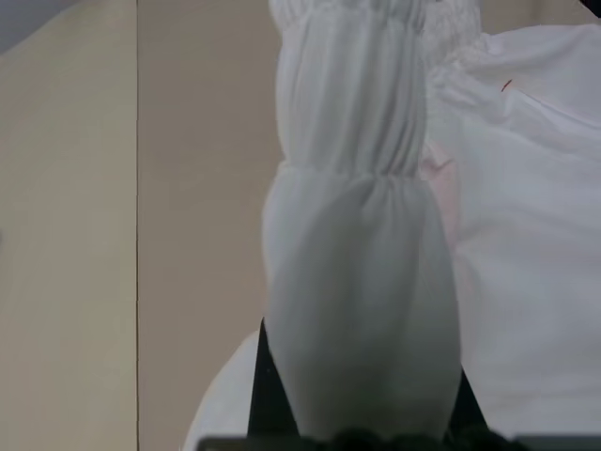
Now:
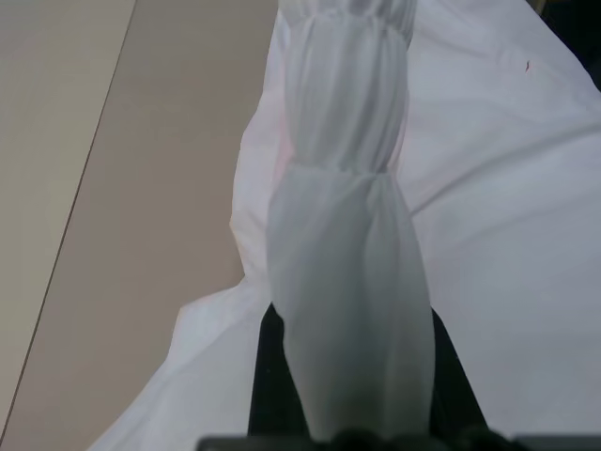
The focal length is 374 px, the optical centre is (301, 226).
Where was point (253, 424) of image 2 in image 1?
on the gripper
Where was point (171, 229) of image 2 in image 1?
[203, 291]
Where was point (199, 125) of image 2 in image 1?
[208, 181]
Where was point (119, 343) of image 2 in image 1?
[179, 413]
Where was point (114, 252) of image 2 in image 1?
[156, 324]
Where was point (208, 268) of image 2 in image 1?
[244, 324]
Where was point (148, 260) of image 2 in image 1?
[189, 326]
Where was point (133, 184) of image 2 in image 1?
[160, 253]
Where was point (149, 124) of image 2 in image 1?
[163, 189]
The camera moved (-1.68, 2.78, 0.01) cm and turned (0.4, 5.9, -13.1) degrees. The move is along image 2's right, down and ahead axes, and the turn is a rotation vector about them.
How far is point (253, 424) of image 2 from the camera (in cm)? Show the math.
In image 1: it moves with the camera, so can't triangulate
Depth ≈ 6.3 cm
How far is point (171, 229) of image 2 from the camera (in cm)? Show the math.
In image 1: (203, 291)
Lens distortion: small
Without the rotation = (203, 291) rotated by (-0.4, -5.9, 13.1) degrees = (148, 267)
Shift in y = 267 - 229 = 38 px
Pixels from centre = 267 - 226 = 41 px
Depth = (focal length * move down - pixels from centre * move ahead) / shift = (374 * 2.78 - 41 * 0.01) / 38 = (1039.72 - 0.41) / 38 = 1039.31 / 38 = 27.4 cm
